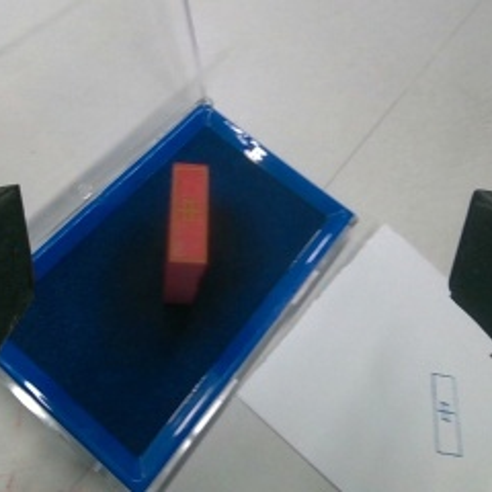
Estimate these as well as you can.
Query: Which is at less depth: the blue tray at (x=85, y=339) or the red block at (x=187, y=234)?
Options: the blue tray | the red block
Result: the red block
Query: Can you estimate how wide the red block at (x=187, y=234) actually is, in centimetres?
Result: 1.2 centimetres.
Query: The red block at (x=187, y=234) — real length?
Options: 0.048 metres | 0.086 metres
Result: 0.048 metres
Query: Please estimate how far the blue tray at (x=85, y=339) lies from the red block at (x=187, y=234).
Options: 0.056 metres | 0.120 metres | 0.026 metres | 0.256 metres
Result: 0.056 metres
